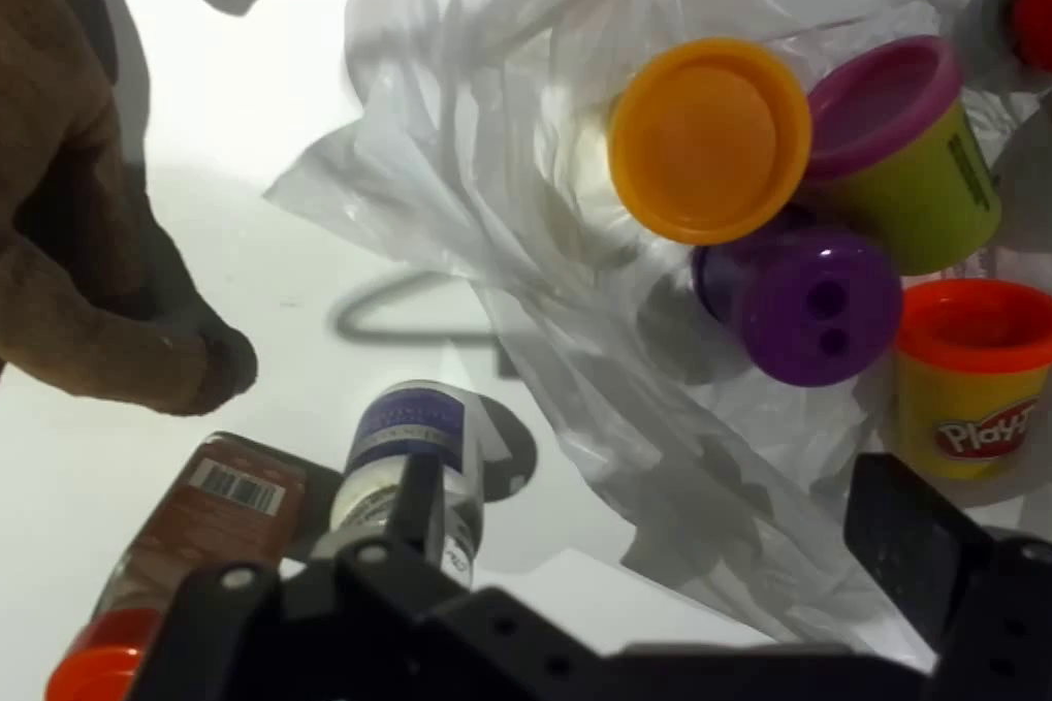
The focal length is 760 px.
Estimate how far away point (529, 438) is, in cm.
29.1
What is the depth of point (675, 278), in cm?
26.0
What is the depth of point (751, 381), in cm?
27.3
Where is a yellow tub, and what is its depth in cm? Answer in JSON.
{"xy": [968, 387], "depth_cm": 23.2}
